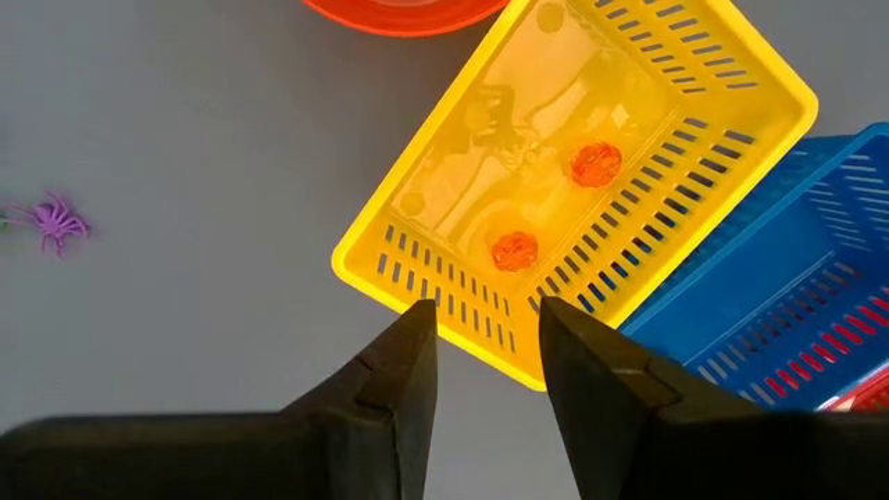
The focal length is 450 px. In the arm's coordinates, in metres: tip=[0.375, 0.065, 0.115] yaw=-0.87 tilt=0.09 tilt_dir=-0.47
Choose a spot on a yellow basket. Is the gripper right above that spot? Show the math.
Yellow basket: at (653, 77)
Spot straight below the gripper: (444, 213)
Error right in the image: about 0.093 m
Error up in the image: about 0.063 m
Image right, in the arm's axes = (cos(yaw), sin(yaw)) = (cos(-0.87), sin(-0.87)) = (0.645, -0.764)
Image up, in the arm's axes = (-sin(yaw), cos(yaw)) = (0.764, 0.645)
Move = error right * image right + error up * image up = 0.093 * (0.645, -0.764) + 0.063 * (0.764, 0.645) = (0.108, -0.030) m
Goal = tip + move = (0.375, 0.065) + (0.108, -0.030) = (0.483, 0.035) m
Length of the move = sqrt(0.108^2 + (-0.030)^2) = 0.112 m
Lined up (within 0.02 m)? 0.112 >= 0.02, so no
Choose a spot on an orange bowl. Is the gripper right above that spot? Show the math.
Orange bowl: at (421, 25)
Spot straight below the gripper: (444, 213)
Error right in the image: about -0.011 m
Error up in the image: about 0.076 m
Image right, in the arm's axes = (cos(yaw), sin(yaw)) = (cos(-0.87), sin(-0.87)) = (0.645, -0.764)
Image up, in the arm's axes = (-sin(yaw), cos(yaw)) = (0.764, 0.645)
Move = error right * image right + error up * image up = -0.011 * (0.645, -0.764) + 0.076 * (0.764, 0.645) = (0.051, 0.057) m
Goal = tip + move = (0.375, 0.065) + (0.051, 0.057) = (0.426, 0.122) m
Length of the move = sqrt(0.051^2 + 0.057^2) = 0.076 m
Lined up (within 0.02 m)? 0.076 >= 0.02, so no
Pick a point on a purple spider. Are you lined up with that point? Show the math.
Purple spider: at (53, 217)
Spot straight below the gripper: (444, 213)
Error right in the image: about -0.179 m
Error up in the image: about 0.000 m
Image right, in the arm's axes = (cos(yaw), sin(yaw)) = (cos(-0.87), sin(-0.87)) = (0.645, -0.764)
Image up, in the arm's axes = (-sin(yaw), cos(yaw)) = (0.764, 0.645)
Move = error right * image right + error up * image up = -0.179 * (0.645, -0.764) + 0.000 * (0.764, 0.645) = (-0.115, 0.137) m
Goal = tip + move = (0.375, 0.065) + (-0.115, 0.137) = (0.260, 0.202) m
Length of the move = sqrt((-0.115)^2 + 0.137^2) = 0.179 m
Lined up (within 0.02 m)? 0.179 >= 0.02, so no
